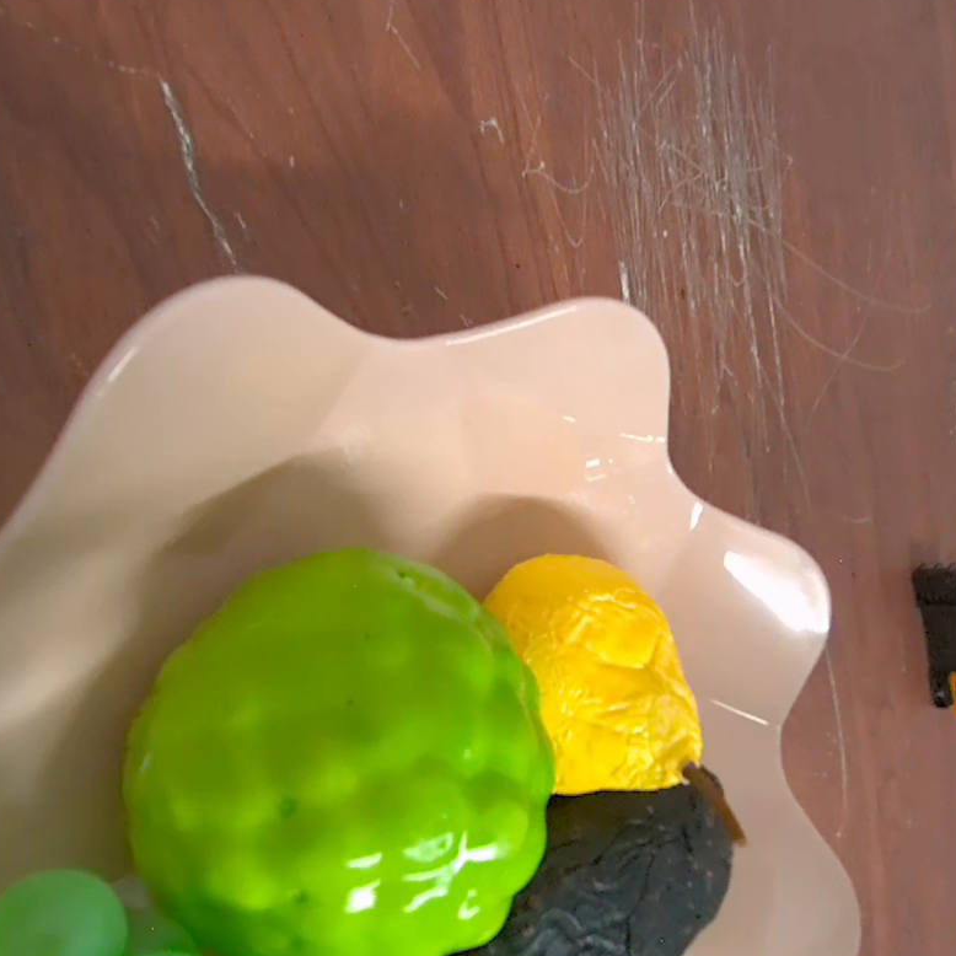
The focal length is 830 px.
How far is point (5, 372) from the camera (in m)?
0.163
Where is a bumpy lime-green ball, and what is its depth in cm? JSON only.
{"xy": [336, 745], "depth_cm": 12.9}
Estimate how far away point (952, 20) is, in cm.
47.8
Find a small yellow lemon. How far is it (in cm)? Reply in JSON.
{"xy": [581, 617], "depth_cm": 19.0}
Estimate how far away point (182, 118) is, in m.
0.187
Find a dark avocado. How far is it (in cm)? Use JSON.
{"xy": [623, 893], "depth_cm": 19.0}
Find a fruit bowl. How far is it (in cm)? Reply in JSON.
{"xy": [262, 438], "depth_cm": 14.6}
